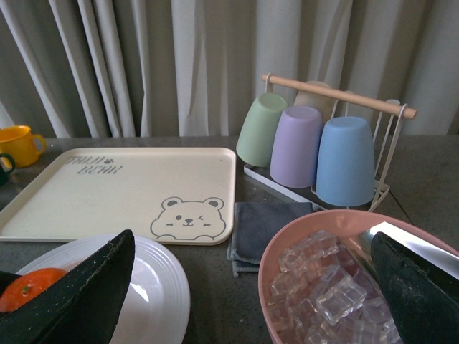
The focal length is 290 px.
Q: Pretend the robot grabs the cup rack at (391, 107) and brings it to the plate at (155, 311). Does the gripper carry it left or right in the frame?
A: Left.
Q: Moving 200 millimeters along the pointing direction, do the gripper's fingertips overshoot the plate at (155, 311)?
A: Yes.
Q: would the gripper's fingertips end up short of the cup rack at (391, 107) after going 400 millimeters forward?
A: No.
